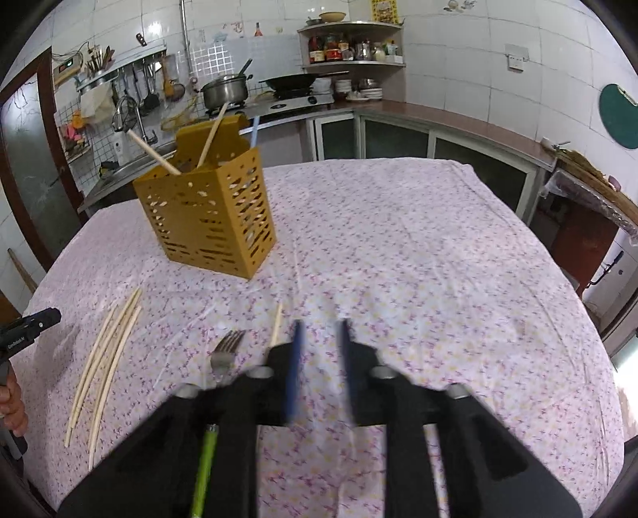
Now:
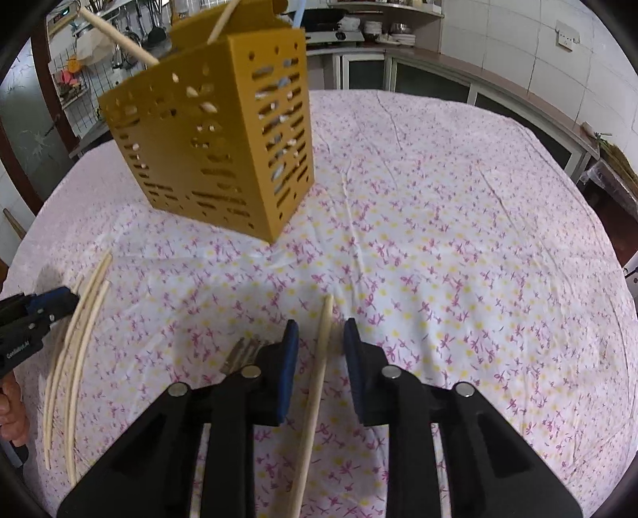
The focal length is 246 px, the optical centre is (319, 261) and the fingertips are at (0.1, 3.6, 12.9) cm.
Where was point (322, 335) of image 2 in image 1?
[275, 325]
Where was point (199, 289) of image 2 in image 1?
[206, 306]
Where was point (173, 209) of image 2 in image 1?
[186, 261]
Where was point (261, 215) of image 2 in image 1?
[241, 262]
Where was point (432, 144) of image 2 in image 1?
[364, 202]
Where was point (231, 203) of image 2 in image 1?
[224, 256]
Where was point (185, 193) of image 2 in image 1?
[195, 250]
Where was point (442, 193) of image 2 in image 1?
[362, 237]
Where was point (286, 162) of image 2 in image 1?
[254, 229]
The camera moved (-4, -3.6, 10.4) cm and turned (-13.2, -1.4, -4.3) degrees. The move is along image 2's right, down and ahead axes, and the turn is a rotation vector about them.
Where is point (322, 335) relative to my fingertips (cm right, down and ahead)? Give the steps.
Match in image 1: (275, 325)
Lens distortion: small
Corrected for the turn = (275, 325) rotated by (13.2, 1.4, 4.3) degrees = (280, 264)
Parallax in y = 264 − 335 = -71 px
Pixels from centre = 264 − 261 = 3 px
Depth = (focal length × move down − pixels from centre × move ahead) ÷ parallax = (246 × (-3.6) − 3 × 10.4) ÷ (-71) = (-885.6 − 31.2) ÷ (-71) = -916.8 ÷ (-71) = 12.9 cm
Right of the camera = (x − centre x) × depth ÷ focal length = (322 − 319) × 12.9 ÷ 246 = 0.2 cm
Down from the camera = (y − centre y) × depth ÷ focal length = (335 − 261) × 12.9 ÷ 246 = 3.9 cm
Offset = (right, down, depth) − fingertips = (0.2, 3.9, 12.9) − (0.1, 3.6, 12.9) = (0.1, 0.3, 0.0) cm
Is that point where the fingertips would close? yes
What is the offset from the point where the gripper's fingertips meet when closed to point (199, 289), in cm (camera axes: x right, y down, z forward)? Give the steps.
Match in image 1: (206, 306)
Lens distortion: small
Corrected for the turn = (206, 306) rotated by (13.2, 1.4, 4.3) degrees = (214, 241)
Parallax in y = 241 − 289 = -48 px
Pixels from centre = 241 − 261 = -20 px
Depth = (focal length × move down − pixels from centre × move ahead) ÷ parallax = (246 × (-3.6) − (-20) × 10.4) ÷ (-48) = (-885.6 − (-208)) ÷ (-48) = -677.6 ÷ (-48) = 14.1 cm
Right of the camera ≈ -7.6 cm
Down from the camera ≈ 1.8 cm
Offset = (right, down, depth) − fingertips = (-7.6, 1.8, 14.1) − (0.1, 3.6, 12.9) = (-7.7, -1.8, 1.2) cm
Is that point where the fingertips would close? no
